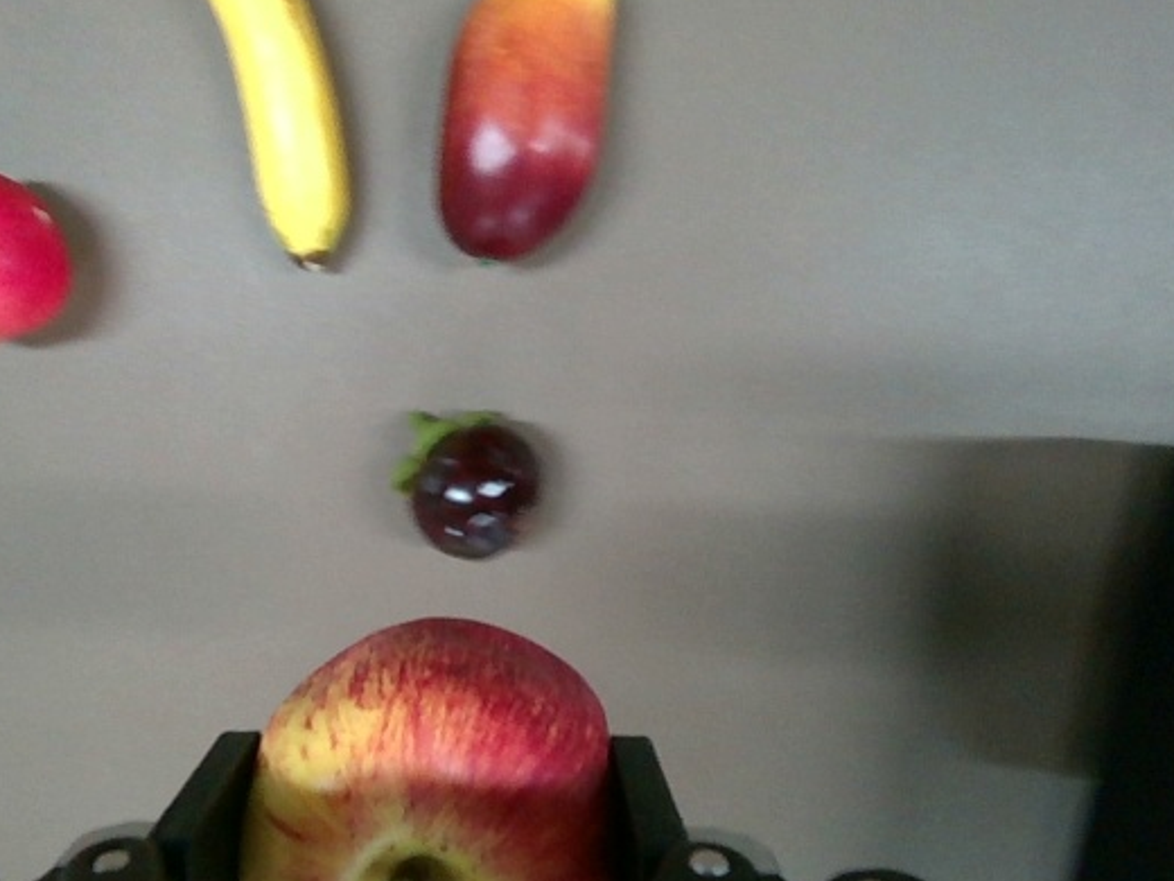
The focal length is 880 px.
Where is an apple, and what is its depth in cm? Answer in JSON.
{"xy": [430, 814], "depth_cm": 13.6}
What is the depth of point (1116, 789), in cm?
38.0
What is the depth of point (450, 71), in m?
0.347
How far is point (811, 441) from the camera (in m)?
0.398
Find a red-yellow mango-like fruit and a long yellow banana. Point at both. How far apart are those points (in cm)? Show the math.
Red-yellow mango-like fruit: at (527, 102), depth ≈ 33.0 cm
Long yellow banana: at (274, 82), depth ≈ 35.0 cm
Offset across the image ≈ 10.2 cm
Depth offset = 35.0 - 33.0 = 2.0 cm
Total distance = sqrt(offset across the image^2 + depth offset^2) = sqrt(10.2^2 + 2.0^2) = 10.4 cm
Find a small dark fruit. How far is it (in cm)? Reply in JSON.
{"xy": [475, 489], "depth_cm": 36.2}
